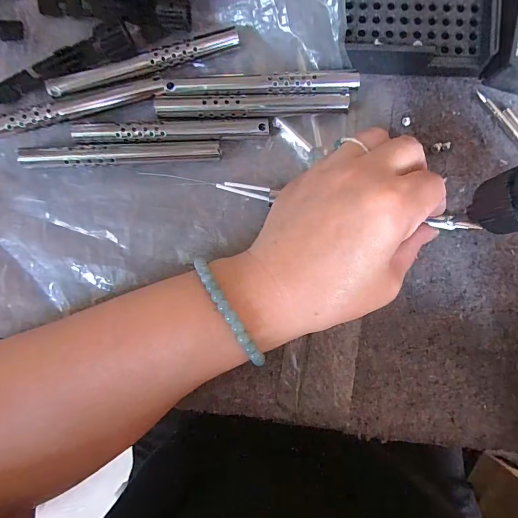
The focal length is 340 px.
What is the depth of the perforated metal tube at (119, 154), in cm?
19.4
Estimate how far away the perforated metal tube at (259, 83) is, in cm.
19.2
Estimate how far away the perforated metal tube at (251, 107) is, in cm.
19.4
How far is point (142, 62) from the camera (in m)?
0.186
